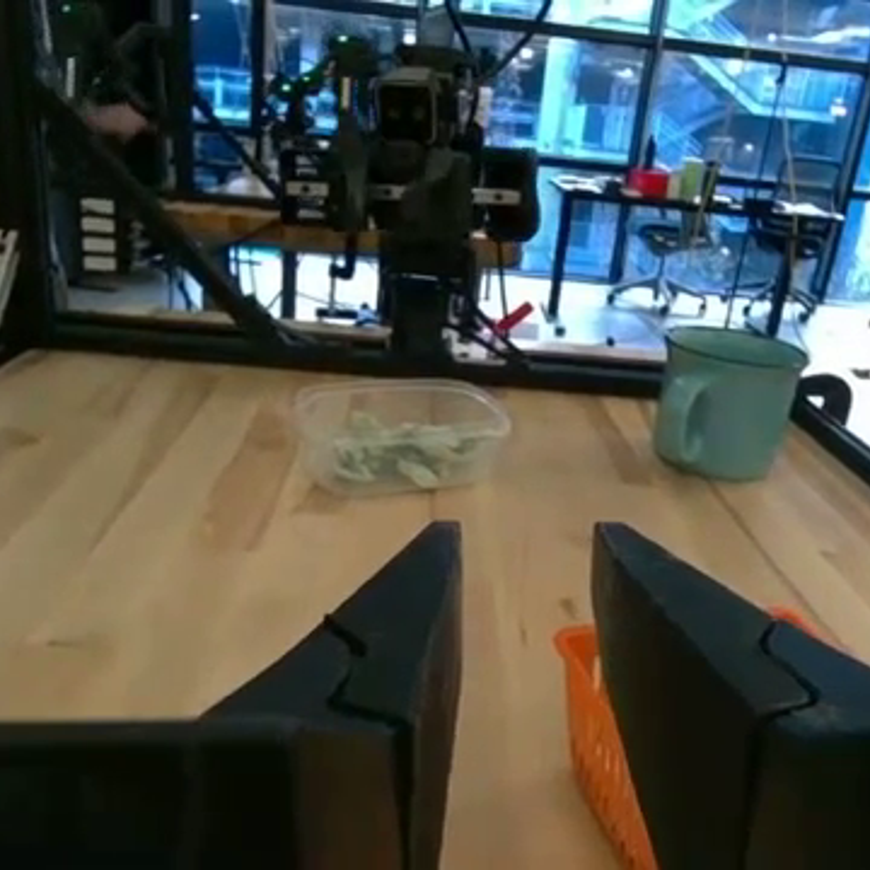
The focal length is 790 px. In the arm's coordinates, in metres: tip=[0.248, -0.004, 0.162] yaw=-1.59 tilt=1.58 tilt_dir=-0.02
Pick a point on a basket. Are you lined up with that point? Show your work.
Basket: at (600, 764)
Going straight down, the gripper lands: below the image
Gap right in the image ≈ 0.045 m
Gap up in the image ≈ 0.125 m
Image right, in the arm's axes = (cos(yaw), sin(yaw)) = (cos(-1.59), sin(-1.59)) = (-0.019, -1.000)
Image up, in the arm's axes = (-sin(yaw), cos(yaw)) = (1.000, -0.019)
Move = gap right * image right + gap up * image up = 0.045 * (-0.019, -1.000) + 0.125 * (1.000, -0.019) = (0.124, -0.047) m
Target = tip + move = (0.248, -0.004) + (0.124, -0.047) = (0.372, -0.051) m
Distance to move = sqrt(0.124^2 + (-0.047)^2) = 0.133 m
Lined up (within 0.02 m)? 0.133 >= 0.02, so no
